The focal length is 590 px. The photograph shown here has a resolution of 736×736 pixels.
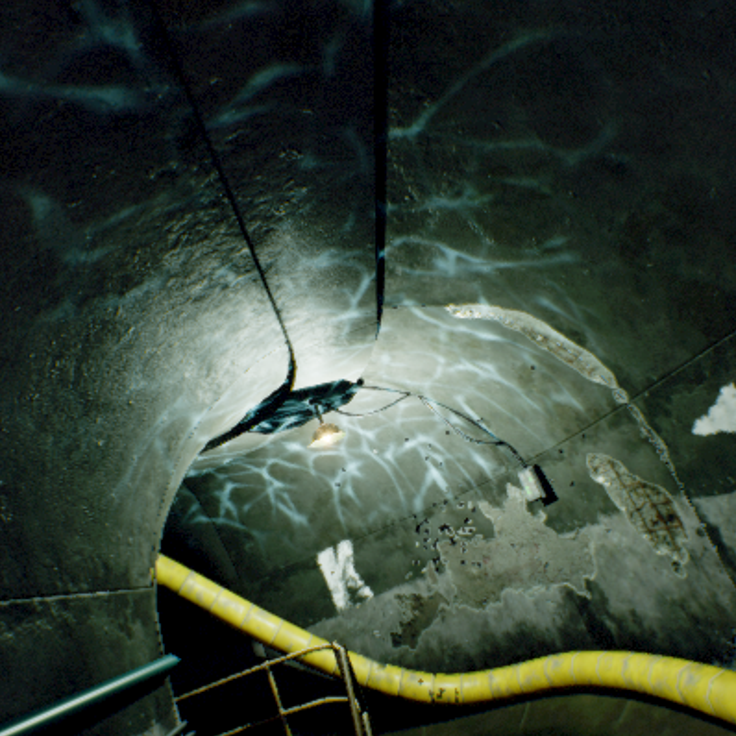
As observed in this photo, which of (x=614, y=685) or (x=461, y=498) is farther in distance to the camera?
(x=461, y=498)

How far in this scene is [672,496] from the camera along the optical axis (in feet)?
16.6

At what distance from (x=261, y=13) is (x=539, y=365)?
423 centimetres

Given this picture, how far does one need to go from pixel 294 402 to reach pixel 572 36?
4.65 metres

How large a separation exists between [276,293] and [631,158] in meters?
2.37

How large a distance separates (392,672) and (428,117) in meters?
7.29

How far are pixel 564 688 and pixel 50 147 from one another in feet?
24.7

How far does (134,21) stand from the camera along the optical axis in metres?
2.34

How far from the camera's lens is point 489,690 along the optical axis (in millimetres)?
7495

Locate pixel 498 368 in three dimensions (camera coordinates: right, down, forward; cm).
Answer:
(140, 5, 633)

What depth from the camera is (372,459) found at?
336 inches

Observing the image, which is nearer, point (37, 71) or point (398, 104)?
point (37, 71)

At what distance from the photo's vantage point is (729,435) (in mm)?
4073

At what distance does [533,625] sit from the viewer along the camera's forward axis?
24.9 feet

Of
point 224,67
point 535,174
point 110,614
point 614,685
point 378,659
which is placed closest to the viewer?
point 224,67

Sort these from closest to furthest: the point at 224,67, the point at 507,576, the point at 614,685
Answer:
the point at 224,67 → the point at 614,685 → the point at 507,576

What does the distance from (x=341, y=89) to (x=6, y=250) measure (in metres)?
1.61

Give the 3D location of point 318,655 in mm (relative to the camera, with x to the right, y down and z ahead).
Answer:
(-682, 4058, 7897)

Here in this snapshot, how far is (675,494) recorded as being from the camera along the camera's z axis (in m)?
5.00

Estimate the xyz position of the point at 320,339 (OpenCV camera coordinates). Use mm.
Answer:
(-413, -222, 5342)

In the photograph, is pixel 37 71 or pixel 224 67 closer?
pixel 37 71

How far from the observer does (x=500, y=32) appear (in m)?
2.82

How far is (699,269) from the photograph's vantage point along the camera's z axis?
3.55 meters
